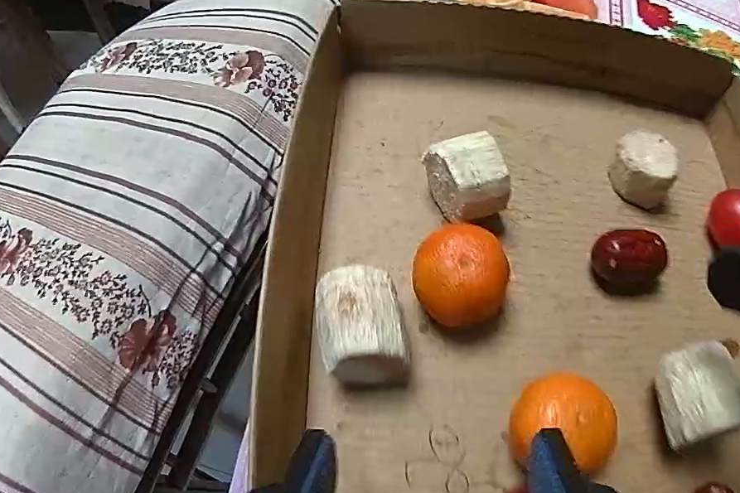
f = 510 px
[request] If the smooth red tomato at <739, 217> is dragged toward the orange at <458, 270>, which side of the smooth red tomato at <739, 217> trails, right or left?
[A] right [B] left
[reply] A
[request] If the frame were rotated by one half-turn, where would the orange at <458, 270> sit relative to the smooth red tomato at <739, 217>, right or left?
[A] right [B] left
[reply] A
